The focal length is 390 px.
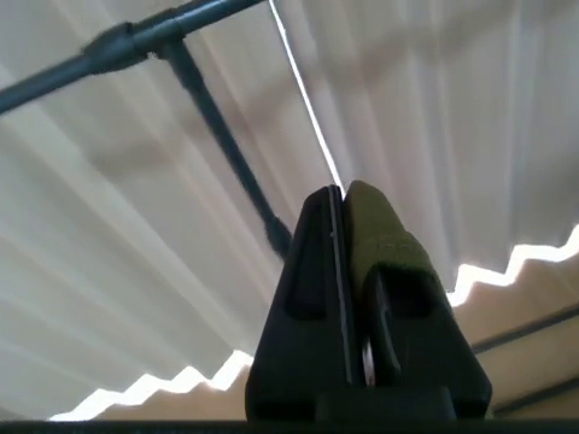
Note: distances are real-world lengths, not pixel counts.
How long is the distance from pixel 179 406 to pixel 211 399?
0.123m

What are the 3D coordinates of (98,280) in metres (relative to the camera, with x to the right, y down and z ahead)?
(-0.454, 0.150, 0.962)

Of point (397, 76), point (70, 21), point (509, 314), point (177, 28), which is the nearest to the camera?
point (177, 28)

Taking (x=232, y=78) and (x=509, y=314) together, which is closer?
(x=232, y=78)

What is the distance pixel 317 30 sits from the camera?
2.010 ft

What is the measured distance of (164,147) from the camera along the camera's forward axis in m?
0.736

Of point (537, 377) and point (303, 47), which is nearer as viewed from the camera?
point (303, 47)

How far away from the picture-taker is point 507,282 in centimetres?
118.6

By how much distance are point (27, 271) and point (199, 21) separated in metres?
0.826

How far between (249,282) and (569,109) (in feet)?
2.817

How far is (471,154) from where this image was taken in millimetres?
856

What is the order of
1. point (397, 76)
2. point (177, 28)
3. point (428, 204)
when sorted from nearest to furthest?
point (177, 28)
point (397, 76)
point (428, 204)

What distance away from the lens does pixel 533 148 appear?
0.874m

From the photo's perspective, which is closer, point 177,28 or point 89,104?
point 177,28

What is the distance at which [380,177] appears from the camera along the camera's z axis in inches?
34.98

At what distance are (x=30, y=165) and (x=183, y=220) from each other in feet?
0.951

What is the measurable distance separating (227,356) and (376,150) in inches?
34.25

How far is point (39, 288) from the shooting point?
3.120ft

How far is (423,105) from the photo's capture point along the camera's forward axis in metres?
0.723

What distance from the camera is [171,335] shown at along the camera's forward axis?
3.885ft

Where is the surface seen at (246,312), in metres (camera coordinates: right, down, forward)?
(-0.124, 0.278, 1.156)

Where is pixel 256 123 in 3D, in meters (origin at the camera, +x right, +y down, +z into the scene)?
(-0.063, -0.179, 0.758)

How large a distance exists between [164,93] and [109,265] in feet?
1.603
